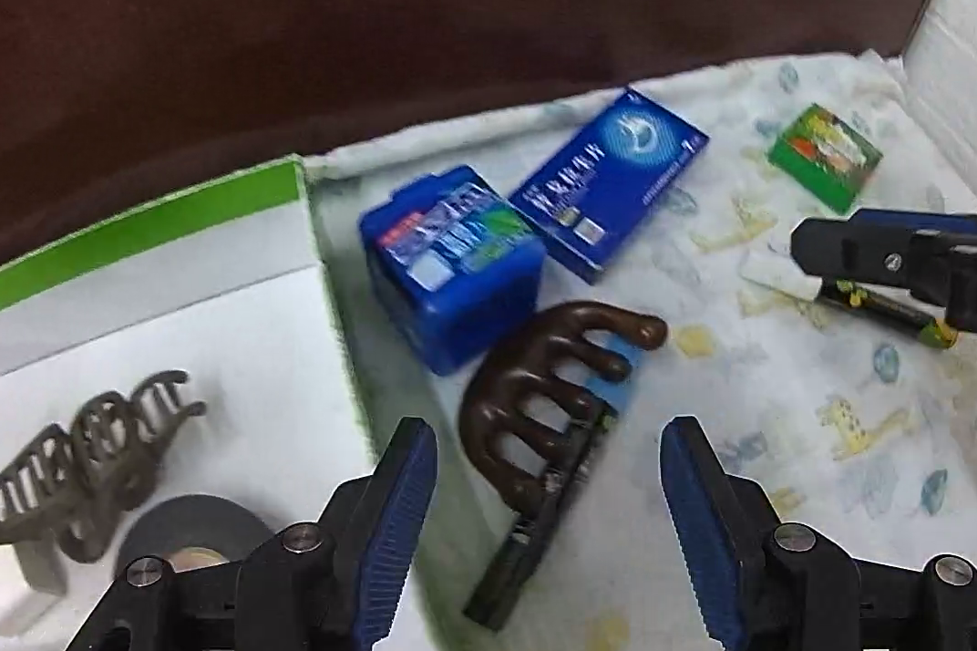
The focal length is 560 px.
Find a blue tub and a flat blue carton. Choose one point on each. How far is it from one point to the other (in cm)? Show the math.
Blue tub: at (457, 263), depth ≈ 19.4 cm
Flat blue carton: at (610, 181), depth ≈ 26.6 cm
Offset in the image plane ≈ 7.4 cm
Depth offset = 26.6 − 19.4 = 7.2 cm
Straight-line distance = √(offset in the image plane² + depth offset²) = √(7.4² + 7.2²) = 10.3 cm
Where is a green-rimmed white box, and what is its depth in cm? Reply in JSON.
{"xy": [99, 231], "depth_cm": 16.9}
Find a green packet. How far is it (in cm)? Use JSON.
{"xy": [825, 154], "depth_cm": 30.2}
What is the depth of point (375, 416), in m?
0.215
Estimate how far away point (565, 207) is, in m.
0.256
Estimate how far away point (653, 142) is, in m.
0.281
